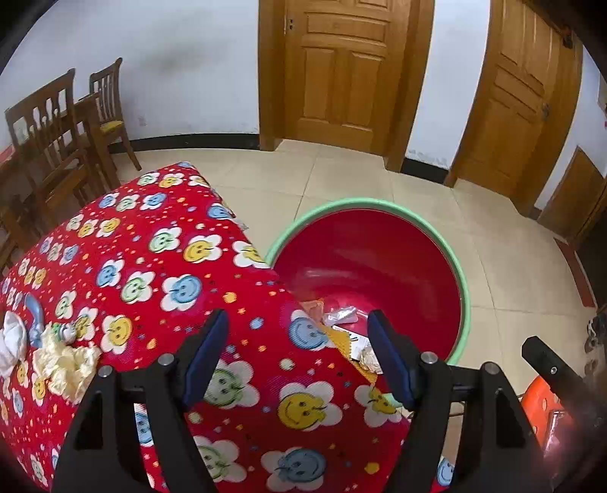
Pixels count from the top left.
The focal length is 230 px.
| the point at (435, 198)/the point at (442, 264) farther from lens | point at (435, 198) |
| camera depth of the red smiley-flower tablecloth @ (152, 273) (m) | 0.183 |
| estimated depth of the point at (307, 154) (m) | 1.510 |
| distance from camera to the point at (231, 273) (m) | 0.187 |
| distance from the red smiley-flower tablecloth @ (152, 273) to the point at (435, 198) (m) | 1.505 |
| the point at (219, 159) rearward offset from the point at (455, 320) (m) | 1.249 |
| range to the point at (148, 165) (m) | 1.455 |
